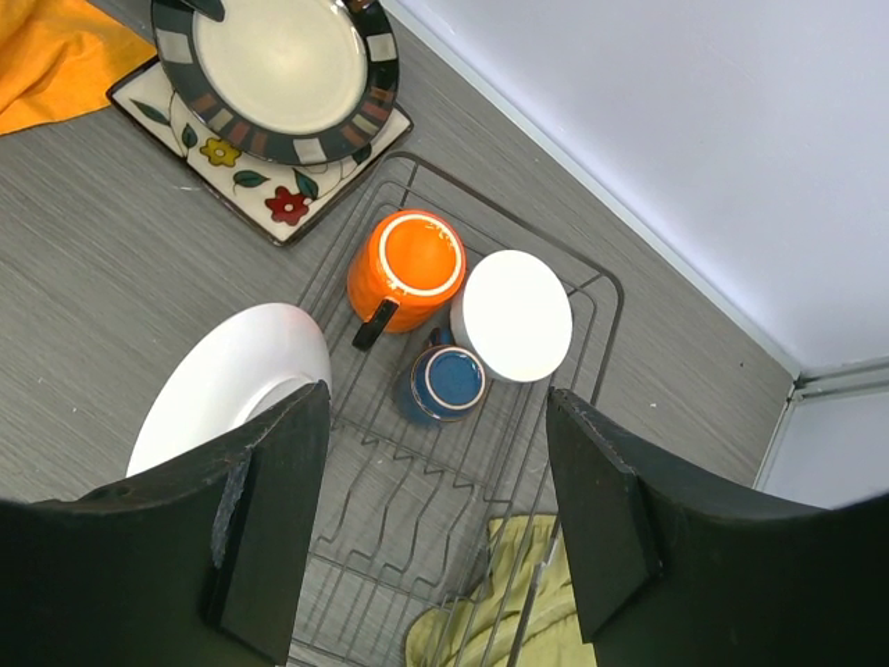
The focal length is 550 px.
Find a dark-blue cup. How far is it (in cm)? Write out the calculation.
Pixel: (439, 388)
Edges: (412, 364), (471, 410)
Size in pixels = √((471 - 412)² + (410 - 364)²) = 75 px
Actual size ≈ 6.0 cm
Depth = focal length × actual size / size in pixels = 550 × 6.0 / 75 = 44.0 cm
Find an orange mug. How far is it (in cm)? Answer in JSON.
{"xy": [409, 270], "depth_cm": 43.3}
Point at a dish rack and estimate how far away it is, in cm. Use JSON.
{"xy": [411, 493], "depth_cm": 49.3}
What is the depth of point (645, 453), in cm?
9.5
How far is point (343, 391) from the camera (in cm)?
49.8
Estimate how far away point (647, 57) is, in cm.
53.9
